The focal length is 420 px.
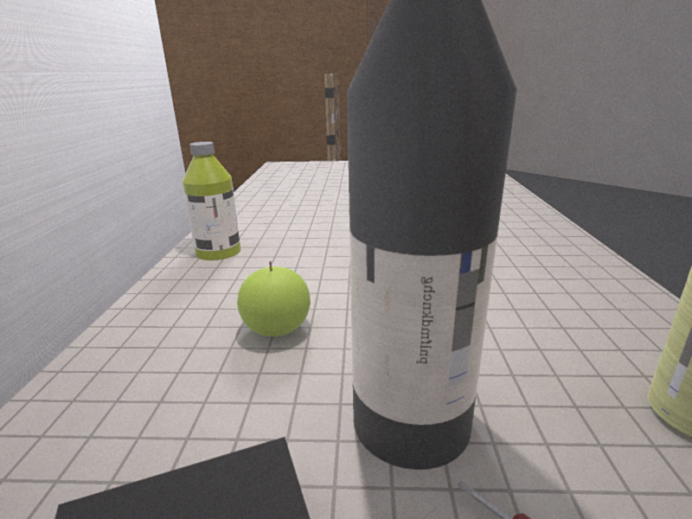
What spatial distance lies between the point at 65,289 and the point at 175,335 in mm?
489

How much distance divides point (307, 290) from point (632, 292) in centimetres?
37.9

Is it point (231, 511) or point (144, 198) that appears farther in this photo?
point (144, 198)

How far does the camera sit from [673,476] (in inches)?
10.66

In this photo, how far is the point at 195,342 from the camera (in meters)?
0.42

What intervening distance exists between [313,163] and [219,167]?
2.204ft

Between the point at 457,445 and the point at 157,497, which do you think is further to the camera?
the point at 457,445

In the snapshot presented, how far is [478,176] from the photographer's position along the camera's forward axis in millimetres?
204

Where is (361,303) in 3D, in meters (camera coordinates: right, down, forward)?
(0.009, 0.026, 0.252)

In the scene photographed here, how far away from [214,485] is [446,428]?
0.466ft

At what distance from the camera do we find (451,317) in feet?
0.76

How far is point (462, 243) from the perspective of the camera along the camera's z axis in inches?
8.49

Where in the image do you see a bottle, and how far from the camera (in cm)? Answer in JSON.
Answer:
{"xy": [210, 205], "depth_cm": 57.0}

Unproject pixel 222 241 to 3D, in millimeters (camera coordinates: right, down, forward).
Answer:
(-175, -25, 595)

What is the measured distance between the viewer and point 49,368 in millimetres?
386

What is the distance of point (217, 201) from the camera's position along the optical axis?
57.2 cm

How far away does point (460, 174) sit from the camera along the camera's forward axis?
0.20 metres

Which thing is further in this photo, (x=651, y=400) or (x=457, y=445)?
(x=651, y=400)
